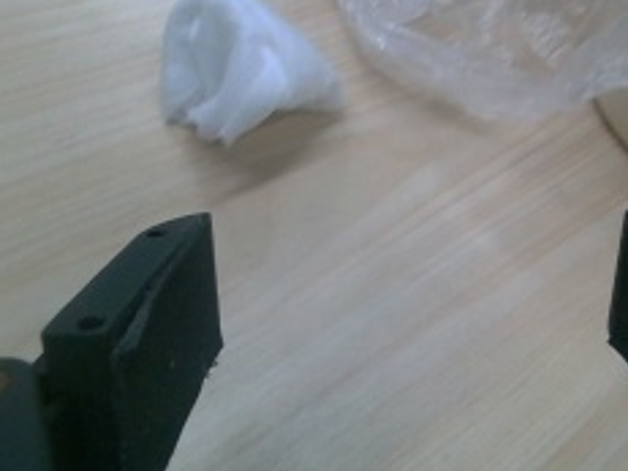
Of point x=156, y=164 and point x=471, y=415, the one nearer the lens is point x=471, y=415.
Subtracting the depth of point x=246, y=407 from that of point x=322, y=72 gives 38 mm.
Measured in 3D, the distance from point x=297, y=431 to point x=585, y=298 is 98 mm.
The distance between the lens and point x=539, y=390 is 163 mm.
